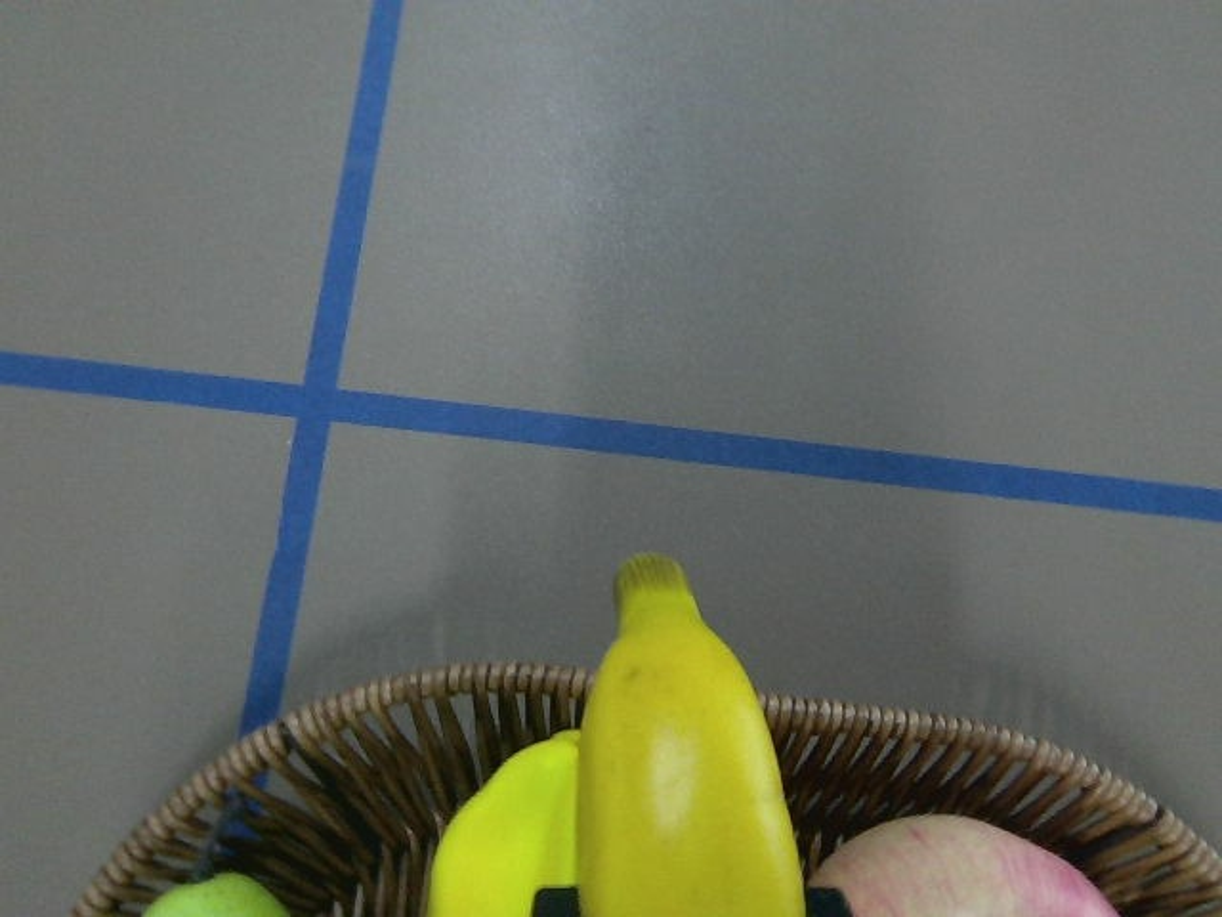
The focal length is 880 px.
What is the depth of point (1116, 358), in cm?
27.7
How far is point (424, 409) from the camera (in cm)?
26.6
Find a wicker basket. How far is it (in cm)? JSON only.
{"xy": [346, 791], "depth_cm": 22.0}
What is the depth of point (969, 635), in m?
0.258
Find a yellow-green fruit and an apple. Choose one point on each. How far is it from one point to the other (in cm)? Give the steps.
Yellow-green fruit: pixel (684, 830), depth ≈ 13.1 cm
Apple: pixel (919, 864), depth ≈ 18.2 cm
Gap across the image ≈ 6.0 cm
Depth gap = 18.2 - 13.1 = 5.1 cm
Total distance = √(gap across the image² + depth gap²) = √(6.0² + 5.1²) = 7.9 cm
